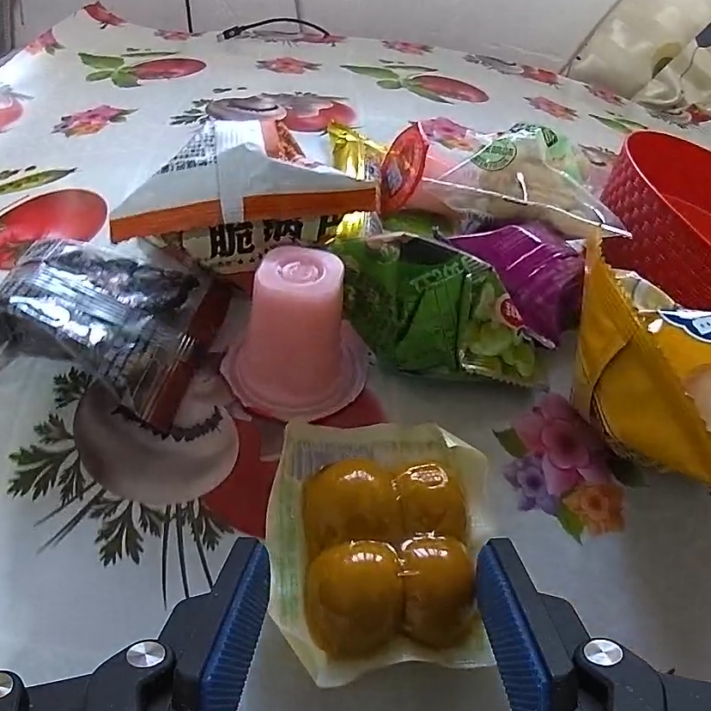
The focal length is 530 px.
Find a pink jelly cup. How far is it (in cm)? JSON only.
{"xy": [297, 363], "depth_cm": 15.6}
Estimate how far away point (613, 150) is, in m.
0.375
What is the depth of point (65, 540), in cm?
13.0
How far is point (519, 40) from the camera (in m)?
0.516
